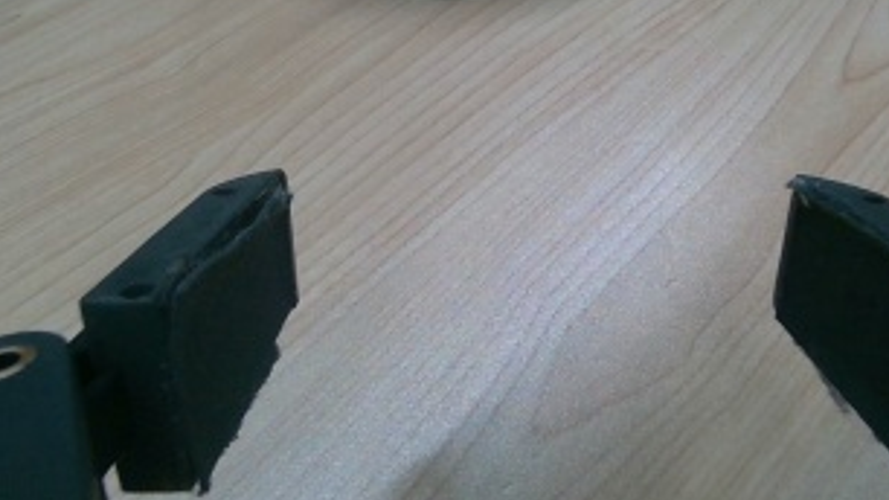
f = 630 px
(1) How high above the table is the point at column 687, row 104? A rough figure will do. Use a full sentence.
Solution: Relative to the table, the height of the point at column 687, row 104 is 0 in.
